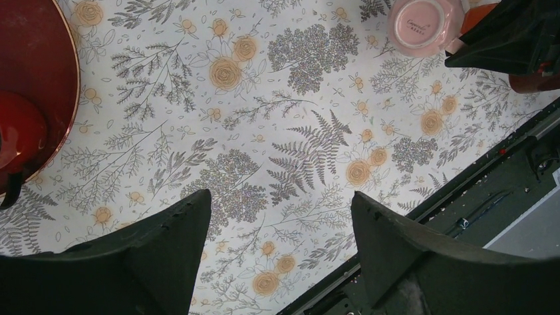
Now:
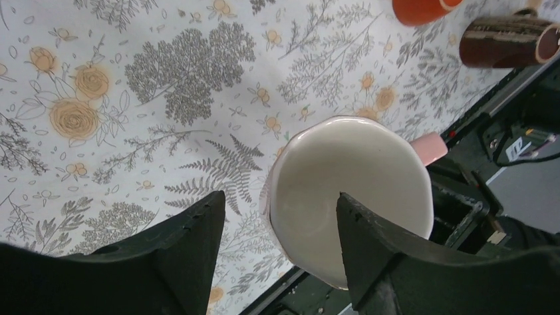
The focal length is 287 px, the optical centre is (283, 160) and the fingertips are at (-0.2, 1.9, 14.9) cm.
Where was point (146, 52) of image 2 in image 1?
[285, 34]
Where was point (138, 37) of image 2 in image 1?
[283, 23]
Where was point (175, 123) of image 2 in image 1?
[293, 91]
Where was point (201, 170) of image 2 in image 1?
[303, 135]
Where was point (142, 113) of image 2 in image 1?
[271, 78]
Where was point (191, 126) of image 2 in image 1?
[303, 96]
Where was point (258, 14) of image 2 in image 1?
[364, 22]
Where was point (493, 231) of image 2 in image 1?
out of view
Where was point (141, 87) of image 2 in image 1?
[276, 59]
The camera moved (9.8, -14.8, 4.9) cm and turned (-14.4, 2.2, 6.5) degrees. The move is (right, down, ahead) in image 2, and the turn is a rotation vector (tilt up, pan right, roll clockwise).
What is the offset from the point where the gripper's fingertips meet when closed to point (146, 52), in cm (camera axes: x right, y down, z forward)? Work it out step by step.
Same point in image 1: (285, 34)
Lens distortion: small
With the camera's turn undone = (285, 34) rotated by (14.4, -2.2, -6.5) degrees = (252, -64)
Shift in y = -64 - 52 = -116 px
Pixels from centre = -64 - 160 = -224 px
Depth = (focal length * move down - pixels from centre * move ahead) / shift = (287 * (-14.8) - (-224) * 4.9) / (-116) = (-4247.6 - (-1097.6)) / (-116) = -3150 / (-116) = 27.2 cm
Right of the camera = (x - centre x) * depth / focal length = (146 - 283) * 27.2 / 287 = -13.0 cm
Down from the camera = (y - centre y) * depth / focal length = (52 - 160) * 27.2 / 287 = -10.2 cm
From the fingertips = (right, down, depth) - fingertips = (-13.0, -10.2, 27.2) - (-0.2, 1.9, 14.9) = (-12.8, -12.1, 12.3) cm
Between the fingers? no
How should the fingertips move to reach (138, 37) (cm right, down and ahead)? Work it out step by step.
Same point in image 1: (283, 23)
Lens distortion: small
With the camera's turn undone = (283, 23) rotated by (14.4, -2.2, -6.5) degrees = (248, -79)
Shift in y = -79 - 37 = -116 px
Pixels from centre = -79 - 160 = -239 px
Depth = (focal length * move down - pixels from centre * move ahead) / shift = (287 * (-14.8) - (-239) * 4.9) / (-116) = (-4247.6 - (-1171.1)) / (-116) = -3076.5 / (-116) = 26.5 cm
Right of the camera ~ -13.5 cm
Down from the camera ~ -11.5 cm
From the fingertips = (right, down, depth) - fingertips = (-13.5, -11.5, 26.5) - (-0.2, 1.9, 14.9) = (-13.3, -13.4, 11.6) cm
Between the fingers? no
